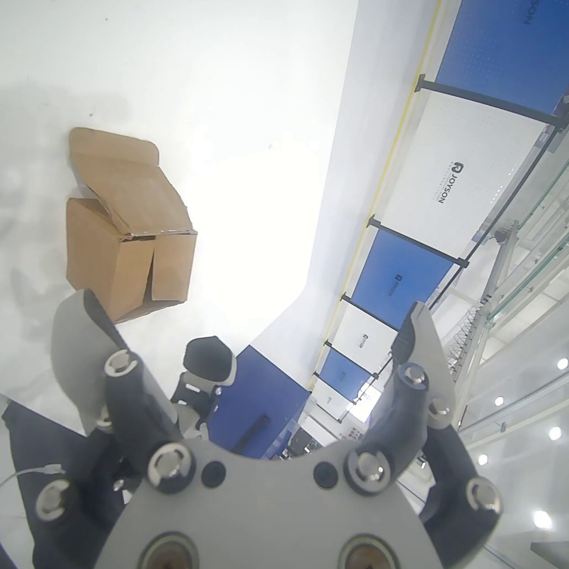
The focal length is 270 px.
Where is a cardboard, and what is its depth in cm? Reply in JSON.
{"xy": [131, 238], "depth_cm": 20.2}
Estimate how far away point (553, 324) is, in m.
4.256
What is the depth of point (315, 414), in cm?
624.4
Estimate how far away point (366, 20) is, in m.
1.373
